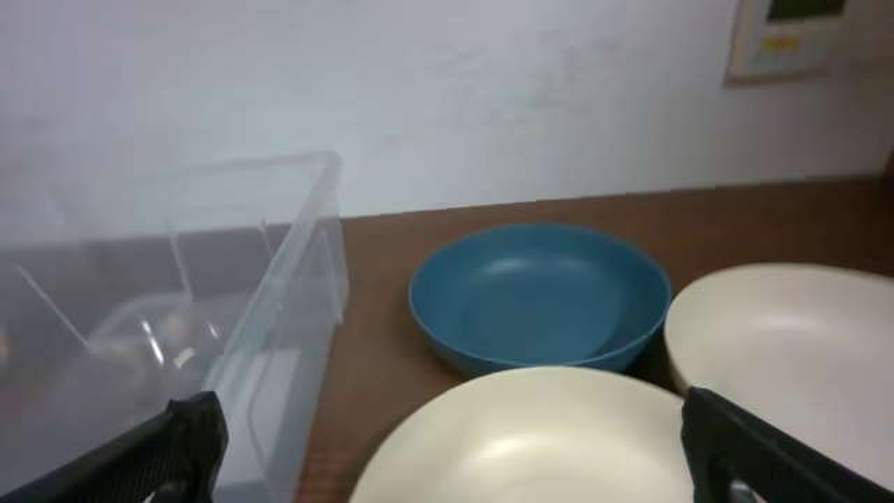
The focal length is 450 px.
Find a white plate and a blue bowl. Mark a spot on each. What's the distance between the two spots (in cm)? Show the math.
White plate: pixel (548, 433), depth ≈ 27.8 cm
Blue bowl: pixel (538, 294), depth ≈ 42.2 cm
Gap in the image plane ≈ 7.6 cm
Depth gap = 42.2 - 27.8 = 14.4 cm
Straight-line distance = √(gap in the image plane² + depth gap²) = √(7.6² + 14.4²) = 16.3 cm
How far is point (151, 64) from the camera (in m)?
0.547
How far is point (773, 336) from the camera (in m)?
0.335
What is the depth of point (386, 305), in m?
0.439
